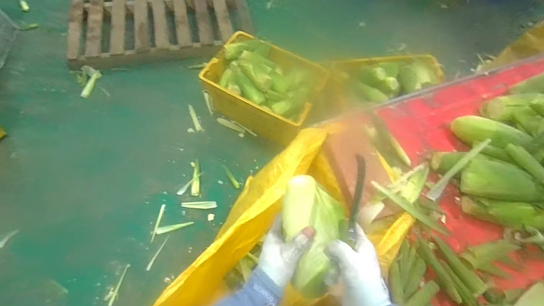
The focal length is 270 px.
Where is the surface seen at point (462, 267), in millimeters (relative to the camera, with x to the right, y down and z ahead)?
(413, 248, 590)

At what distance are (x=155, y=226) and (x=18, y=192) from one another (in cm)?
82.9

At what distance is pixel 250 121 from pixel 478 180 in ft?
3.65

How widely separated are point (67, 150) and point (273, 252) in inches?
66.89

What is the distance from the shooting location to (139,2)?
71.13 inches

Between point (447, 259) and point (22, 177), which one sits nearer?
point (447, 259)

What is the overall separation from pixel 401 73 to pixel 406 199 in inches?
36.54

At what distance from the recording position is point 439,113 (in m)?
0.77

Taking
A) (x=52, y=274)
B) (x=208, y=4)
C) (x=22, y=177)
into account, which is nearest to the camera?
(x=52, y=274)

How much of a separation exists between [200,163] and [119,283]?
2.161 ft

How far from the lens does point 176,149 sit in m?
1.51

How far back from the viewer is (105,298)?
3.926 feet

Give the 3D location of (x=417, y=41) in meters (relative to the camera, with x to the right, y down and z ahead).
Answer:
(1.160, -0.889, 2.174)

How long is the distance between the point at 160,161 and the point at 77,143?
21.63 inches

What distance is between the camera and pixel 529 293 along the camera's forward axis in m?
0.58

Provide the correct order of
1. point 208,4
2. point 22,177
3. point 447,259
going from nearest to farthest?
point 447,259 < point 22,177 < point 208,4

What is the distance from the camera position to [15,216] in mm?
1433

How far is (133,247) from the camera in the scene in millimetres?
1308

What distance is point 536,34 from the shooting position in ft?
3.87

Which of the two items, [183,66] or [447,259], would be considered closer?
[447,259]

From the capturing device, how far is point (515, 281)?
616 millimetres

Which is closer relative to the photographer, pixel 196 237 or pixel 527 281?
pixel 527 281

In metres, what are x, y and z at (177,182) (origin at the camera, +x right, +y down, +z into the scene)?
(-0.494, 0.156, 1.428)
